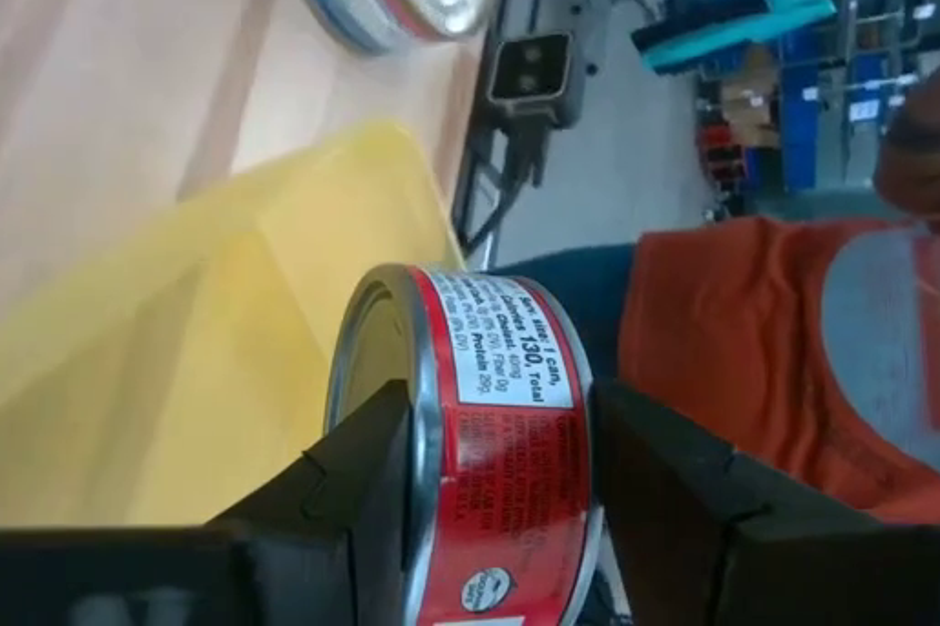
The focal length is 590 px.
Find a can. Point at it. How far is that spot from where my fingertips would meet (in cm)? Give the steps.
Where the fingertips would meet: at (504, 407), depth: about 11.0 cm
Can: at (391, 11), depth: about 21.1 cm
Ahead = object depth - fingertip depth = 21.1 - 11.0 = 10.1 cm
Right of the fingertips: about -3.1 cm
Down from the fingertips: about -12.4 cm
Distance = sqrt(ahead^2 + right^2 + down^2) = sqrt(10.1^2 + (-3.1)^2 + (-12.4)^2) = 16.3 cm
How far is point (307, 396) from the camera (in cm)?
21.7
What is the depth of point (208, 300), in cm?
18.1
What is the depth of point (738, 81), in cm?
456.0
